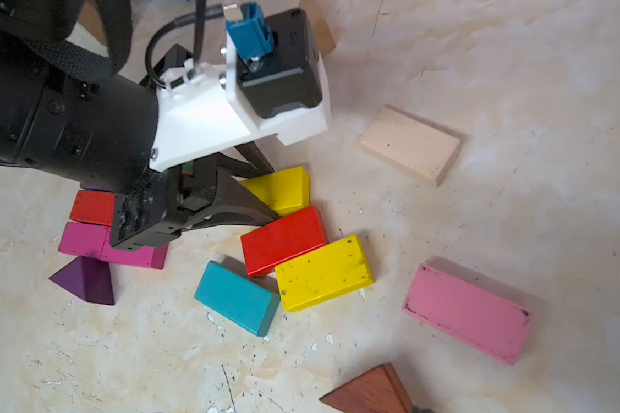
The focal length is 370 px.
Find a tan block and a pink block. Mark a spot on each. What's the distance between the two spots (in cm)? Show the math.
Tan block: pixel (409, 145), depth ~ 25.0 cm
Pink block: pixel (466, 313), depth ~ 20.8 cm
Offset in the image plane ~ 9.8 cm
Depth offset = 25.0 - 20.8 = 4.2 cm
Distance = sqrt(offset in the image plane**2 + depth offset**2) = sqrt(9.8**2 + 4.2**2) = 10.7 cm
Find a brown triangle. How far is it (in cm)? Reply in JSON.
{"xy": [374, 399], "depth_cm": 20.0}
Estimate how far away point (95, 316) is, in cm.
33.5
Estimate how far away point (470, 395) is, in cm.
21.0
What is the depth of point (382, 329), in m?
0.237
